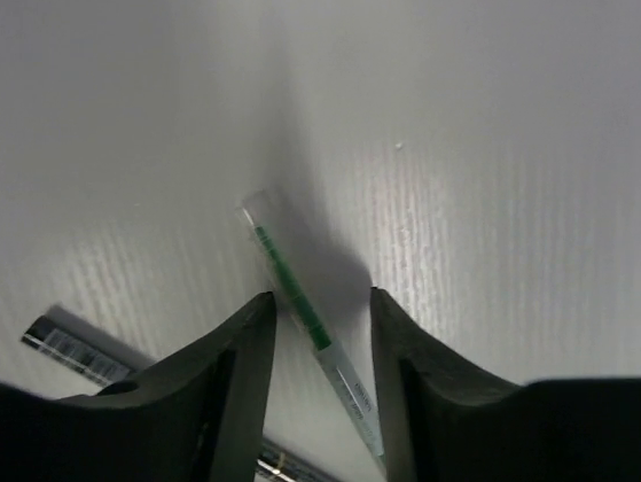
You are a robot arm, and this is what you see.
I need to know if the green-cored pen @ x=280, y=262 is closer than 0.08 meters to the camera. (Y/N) N
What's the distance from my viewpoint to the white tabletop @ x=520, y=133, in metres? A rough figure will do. 0.15 meters
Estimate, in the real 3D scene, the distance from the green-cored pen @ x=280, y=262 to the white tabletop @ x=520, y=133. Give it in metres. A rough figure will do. 0.09 meters
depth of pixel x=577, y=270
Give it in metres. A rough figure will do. 0.16 meters
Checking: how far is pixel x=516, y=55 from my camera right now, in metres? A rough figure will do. 0.14 meters
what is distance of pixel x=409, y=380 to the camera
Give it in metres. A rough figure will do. 0.08 meters
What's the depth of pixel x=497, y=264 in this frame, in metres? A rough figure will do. 0.16 meters
